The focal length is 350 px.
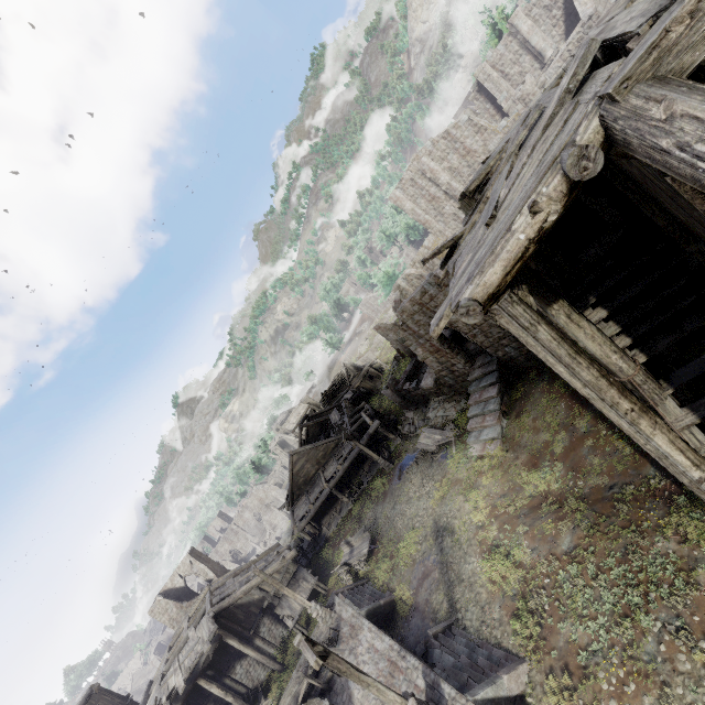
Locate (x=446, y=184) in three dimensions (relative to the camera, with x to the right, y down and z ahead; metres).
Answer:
(9.23, -16.46, 34.53)

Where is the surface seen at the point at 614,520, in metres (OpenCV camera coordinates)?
(8.07, 5.18, 10.88)

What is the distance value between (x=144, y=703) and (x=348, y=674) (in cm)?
2472

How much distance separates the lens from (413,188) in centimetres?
3706

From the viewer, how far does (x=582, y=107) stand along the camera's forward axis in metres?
3.56

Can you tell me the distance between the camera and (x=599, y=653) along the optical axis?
9.01 metres

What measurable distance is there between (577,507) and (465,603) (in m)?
5.70

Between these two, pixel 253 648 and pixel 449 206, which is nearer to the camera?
pixel 253 648

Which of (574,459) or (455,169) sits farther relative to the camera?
(455,169)

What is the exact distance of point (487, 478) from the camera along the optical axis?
17391 mm

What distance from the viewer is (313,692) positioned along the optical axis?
15.6 m

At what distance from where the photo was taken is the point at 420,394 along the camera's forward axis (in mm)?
27891

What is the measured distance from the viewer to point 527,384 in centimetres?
1883

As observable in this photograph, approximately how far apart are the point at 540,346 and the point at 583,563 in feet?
33.5

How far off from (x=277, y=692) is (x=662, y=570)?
22970 mm

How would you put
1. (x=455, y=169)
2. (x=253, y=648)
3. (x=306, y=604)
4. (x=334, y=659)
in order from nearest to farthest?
(x=334, y=659) → (x=306, y=604) → (x=253, y=648) → (x=455, y=169)

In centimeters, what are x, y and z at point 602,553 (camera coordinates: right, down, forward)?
(746, 601, 1054)

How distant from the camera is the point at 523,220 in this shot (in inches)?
154

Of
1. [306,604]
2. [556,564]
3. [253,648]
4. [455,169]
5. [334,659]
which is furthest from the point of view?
[455,169]

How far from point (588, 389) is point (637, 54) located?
3.49 m

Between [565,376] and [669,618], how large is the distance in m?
8.42

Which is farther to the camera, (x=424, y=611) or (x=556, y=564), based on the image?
(x=424, y=611)

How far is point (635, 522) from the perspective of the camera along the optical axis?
1033cm
